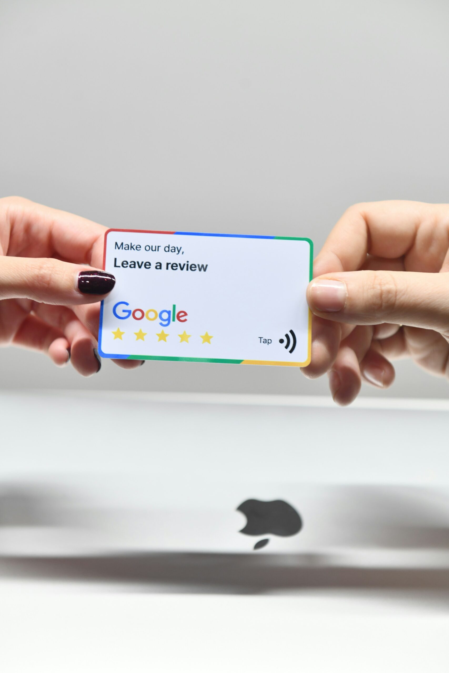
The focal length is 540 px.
Measure the google review card near (207, 297) to point (225, 509), straight line. Answer: 138 mm
Point (288, 569) is further than point (217, 346) by how much? Answer: 39 mm
What distance is the google review card near (207, 297) from the camera at? Answer: 222 mm
Roughly how far is point (126, 512) from point (288, 569) in the actual scene? Answer: 94 mm
For this image, determine the depth of point (225, 509). Answer: 301 mm
Camera distance of point (126, 512)? Answer: 297 mm
